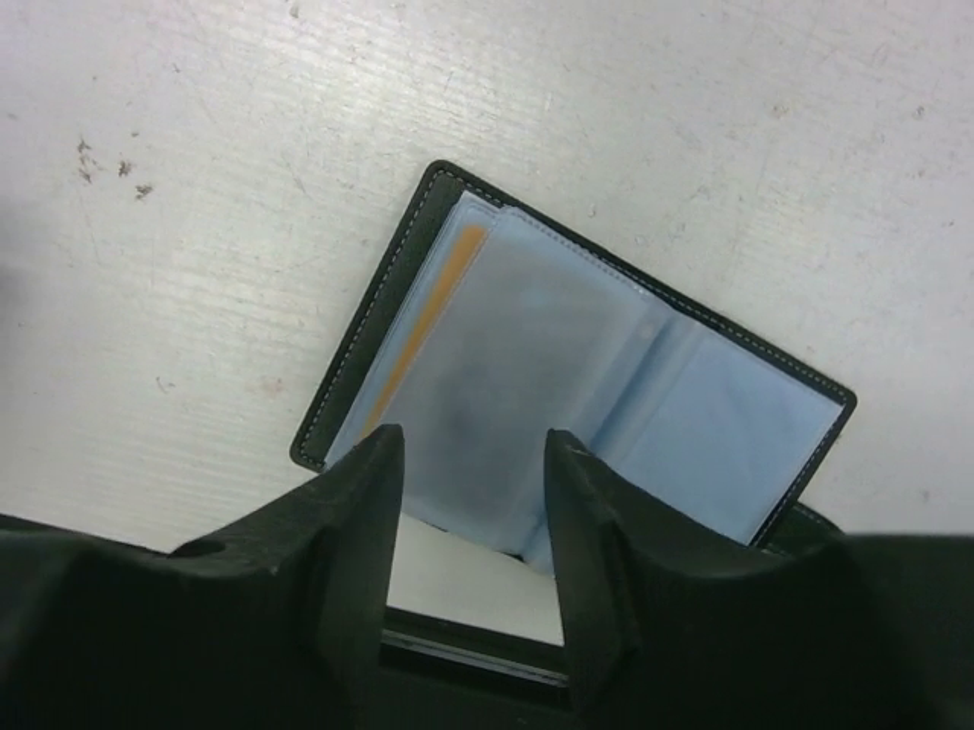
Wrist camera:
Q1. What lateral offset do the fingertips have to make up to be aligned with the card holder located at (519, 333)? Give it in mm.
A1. Right: 13mm

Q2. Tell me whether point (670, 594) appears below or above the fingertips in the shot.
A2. Below

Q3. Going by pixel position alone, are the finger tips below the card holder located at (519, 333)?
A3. Yes

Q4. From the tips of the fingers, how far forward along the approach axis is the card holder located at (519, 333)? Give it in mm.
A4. About 38mm

